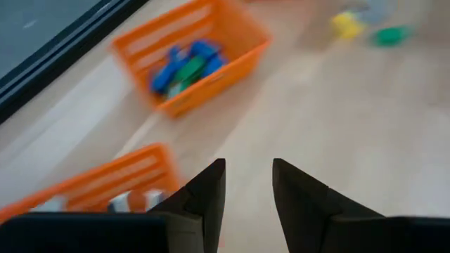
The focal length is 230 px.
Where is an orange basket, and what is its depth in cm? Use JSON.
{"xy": [216, 20], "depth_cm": 31.4}
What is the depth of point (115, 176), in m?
0.201
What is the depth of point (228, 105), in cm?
28.6
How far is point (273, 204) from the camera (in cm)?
23.6
